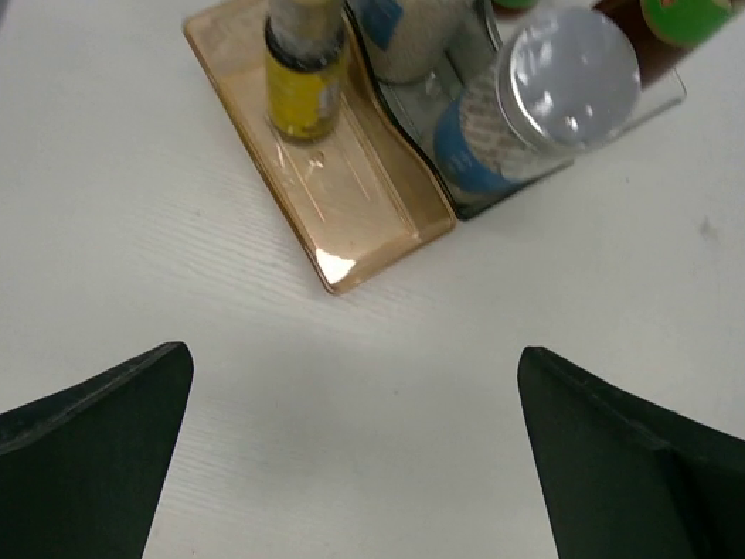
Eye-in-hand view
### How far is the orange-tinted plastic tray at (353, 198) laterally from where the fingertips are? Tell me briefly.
Just about 0.9 cm left.

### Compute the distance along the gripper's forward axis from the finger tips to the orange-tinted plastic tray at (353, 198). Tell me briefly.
18.7 cm ahead.

